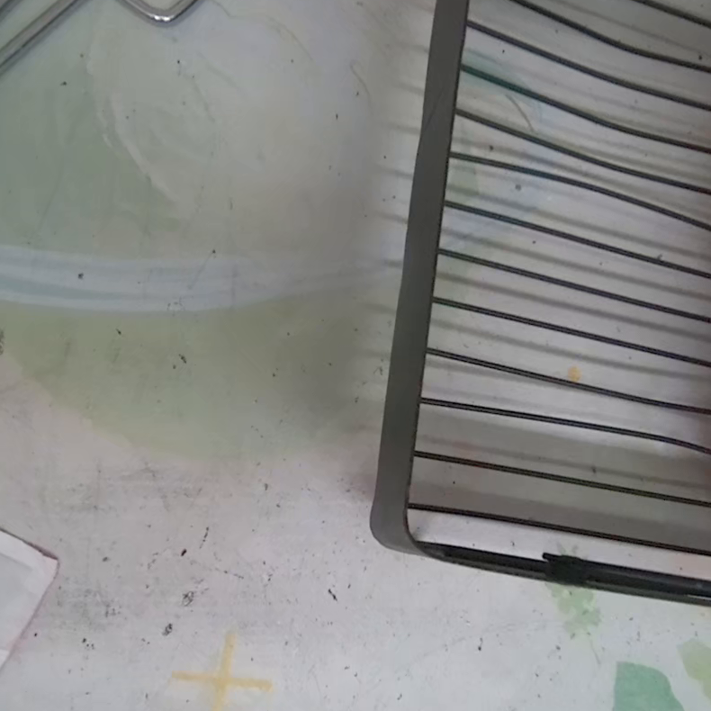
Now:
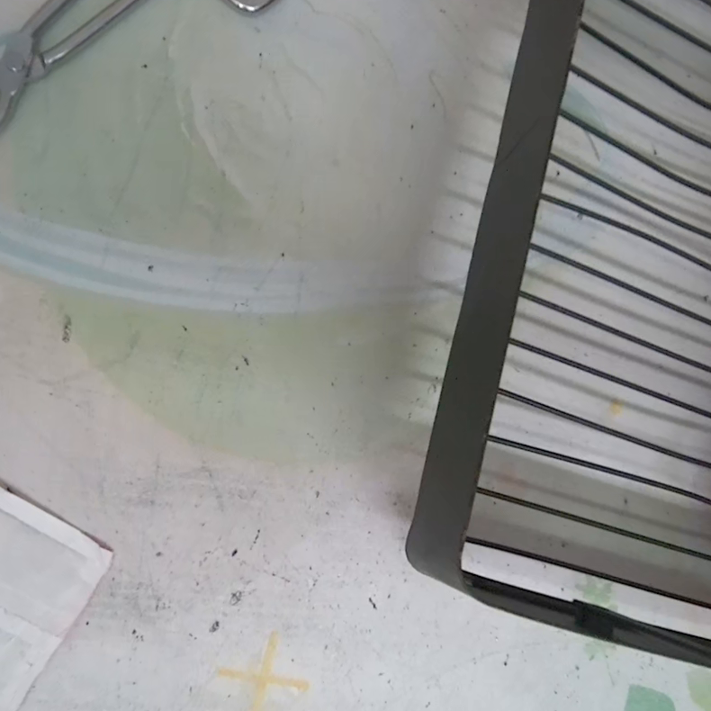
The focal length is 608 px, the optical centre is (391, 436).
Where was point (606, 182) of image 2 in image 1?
[541, 139]
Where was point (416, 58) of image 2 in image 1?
[336, 50]
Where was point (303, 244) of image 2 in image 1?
[234, 239]
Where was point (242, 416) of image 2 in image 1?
[183, 414]
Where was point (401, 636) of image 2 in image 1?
[366, 627]
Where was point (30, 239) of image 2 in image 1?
out of view
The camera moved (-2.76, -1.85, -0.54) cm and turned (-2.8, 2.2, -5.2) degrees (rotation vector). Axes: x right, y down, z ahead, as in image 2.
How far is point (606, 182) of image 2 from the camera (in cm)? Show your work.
In image 1: (541, 139)
Lens distortion: small, but non-square pixels can throw off triangulation
Estimated depth ≈ 26.5 cm
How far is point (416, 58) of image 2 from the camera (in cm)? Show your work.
In image 1: (336, 50)
Lens distortion: small, but non-square pixels can throw off triangulation
Estimated depth ≈ 24.3 cm
